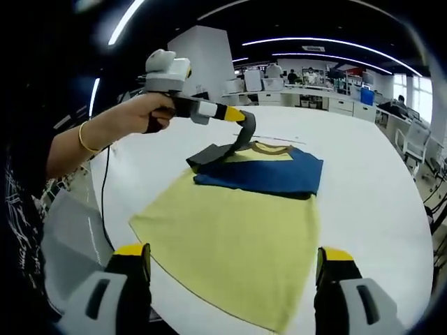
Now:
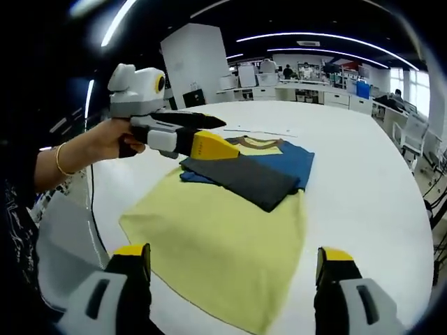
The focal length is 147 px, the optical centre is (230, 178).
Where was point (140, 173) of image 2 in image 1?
[149, 173]
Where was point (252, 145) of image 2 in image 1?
[263, 150]
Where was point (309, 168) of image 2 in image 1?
[319, 174]
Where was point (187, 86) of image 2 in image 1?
[193, 89]
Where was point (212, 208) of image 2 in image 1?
[227, 210]
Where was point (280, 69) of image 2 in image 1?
[285, 74]
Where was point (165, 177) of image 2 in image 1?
[176, 179]
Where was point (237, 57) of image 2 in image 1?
[242, 61]
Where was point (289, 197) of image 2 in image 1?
[301, 201]
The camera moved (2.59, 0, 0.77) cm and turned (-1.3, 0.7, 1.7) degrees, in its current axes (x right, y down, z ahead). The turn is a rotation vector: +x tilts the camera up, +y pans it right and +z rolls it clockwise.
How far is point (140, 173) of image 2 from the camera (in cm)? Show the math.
In image 1: (149, 173)
Lens distortion: too large to triangulate
Estimated depth: about 43.8 cm
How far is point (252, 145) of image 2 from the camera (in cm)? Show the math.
In image 1: (263, 150)
Lens distortion: small
With the camera's turn undone = (263, 150) rotated by (1.3, -0.7, -1.7) degrees = (260, 146)
Shift in x = 260 - 252 = 8 px, too small to triangulate
Estimated depth: about 41.4 cm
